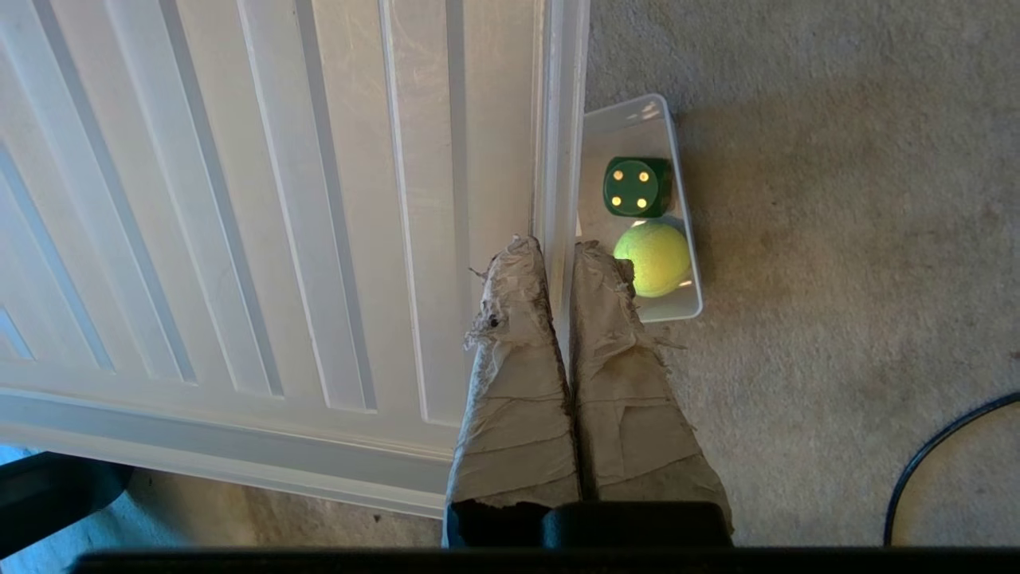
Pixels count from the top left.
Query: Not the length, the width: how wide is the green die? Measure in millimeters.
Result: 59 millimetres wide.
